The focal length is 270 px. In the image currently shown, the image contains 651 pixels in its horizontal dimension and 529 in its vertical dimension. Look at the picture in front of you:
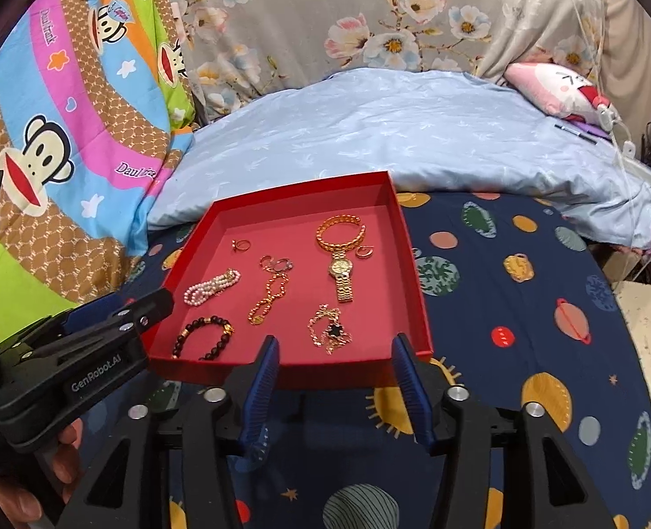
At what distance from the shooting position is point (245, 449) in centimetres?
6.0

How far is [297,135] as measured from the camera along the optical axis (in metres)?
0.532

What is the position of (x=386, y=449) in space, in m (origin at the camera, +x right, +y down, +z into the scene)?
(0.040, 0.123, 0.149)

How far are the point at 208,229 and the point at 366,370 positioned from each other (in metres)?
0.279

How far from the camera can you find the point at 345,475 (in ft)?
0.462

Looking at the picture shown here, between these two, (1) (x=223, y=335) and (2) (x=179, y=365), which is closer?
(2) (x=179, y=365)

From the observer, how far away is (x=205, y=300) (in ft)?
0.930

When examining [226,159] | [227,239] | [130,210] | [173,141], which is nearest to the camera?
[227,239]

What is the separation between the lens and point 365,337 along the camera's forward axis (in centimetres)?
21.6

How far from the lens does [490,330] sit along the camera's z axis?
19.2 cm

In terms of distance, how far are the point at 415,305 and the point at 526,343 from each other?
0.107 meters

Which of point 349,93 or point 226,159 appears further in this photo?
point 349,93

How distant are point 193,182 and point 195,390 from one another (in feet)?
1.305

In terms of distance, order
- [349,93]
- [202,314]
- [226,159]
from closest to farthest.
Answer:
[202,314] → [226,159] → [349,93]

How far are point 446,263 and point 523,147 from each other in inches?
13.40

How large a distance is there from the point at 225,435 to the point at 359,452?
132 mm

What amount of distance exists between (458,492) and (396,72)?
1.147 m

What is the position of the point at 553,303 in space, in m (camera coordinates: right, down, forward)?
(0.217, 0.034, 0.191)

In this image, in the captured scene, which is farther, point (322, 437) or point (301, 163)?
point (301, 163)

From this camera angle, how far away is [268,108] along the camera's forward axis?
82.3 cm

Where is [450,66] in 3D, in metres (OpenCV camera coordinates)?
(0.483, -0.795, 0.784)

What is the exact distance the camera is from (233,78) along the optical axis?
35.46 inches

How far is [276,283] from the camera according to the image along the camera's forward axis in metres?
0.284
